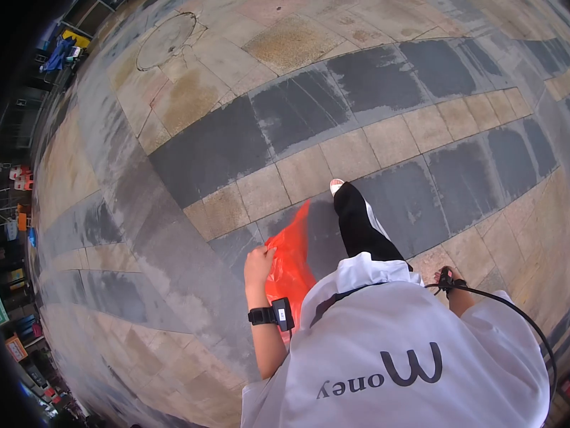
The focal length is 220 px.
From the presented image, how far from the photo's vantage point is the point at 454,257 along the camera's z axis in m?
1.18

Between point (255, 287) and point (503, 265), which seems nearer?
point (255, 287)

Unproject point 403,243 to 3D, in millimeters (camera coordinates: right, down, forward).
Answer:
(762, 189, 1264)

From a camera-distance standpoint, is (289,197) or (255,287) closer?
(255,287)

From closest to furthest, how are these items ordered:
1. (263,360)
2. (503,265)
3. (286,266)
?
(263,360)
(286,266)
(503,265)

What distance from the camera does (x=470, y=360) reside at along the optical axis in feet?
0.40

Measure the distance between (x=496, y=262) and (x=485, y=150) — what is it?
934 mm

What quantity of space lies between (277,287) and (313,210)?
789 mm

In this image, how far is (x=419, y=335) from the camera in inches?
7.06

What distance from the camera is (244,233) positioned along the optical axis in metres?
1.54

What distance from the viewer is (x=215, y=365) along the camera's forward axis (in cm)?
174.9

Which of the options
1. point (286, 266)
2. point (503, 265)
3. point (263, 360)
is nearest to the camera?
point (263, 360)

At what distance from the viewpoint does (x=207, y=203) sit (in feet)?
5.25

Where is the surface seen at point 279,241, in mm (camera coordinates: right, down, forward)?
(-15, 72, 572)

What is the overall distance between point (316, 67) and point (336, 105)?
36.9 centimetres

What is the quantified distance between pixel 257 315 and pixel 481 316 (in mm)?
418

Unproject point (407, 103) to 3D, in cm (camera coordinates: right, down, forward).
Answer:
(81.7, -79.8, 121.9)

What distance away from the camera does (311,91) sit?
1.37 metres

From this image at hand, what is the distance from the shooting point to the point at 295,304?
652 millimetres

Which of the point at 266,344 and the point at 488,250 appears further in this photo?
the point at 488,250

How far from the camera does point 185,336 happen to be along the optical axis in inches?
70.36

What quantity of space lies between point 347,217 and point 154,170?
1723 mm

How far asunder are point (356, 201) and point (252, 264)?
29.38 inches
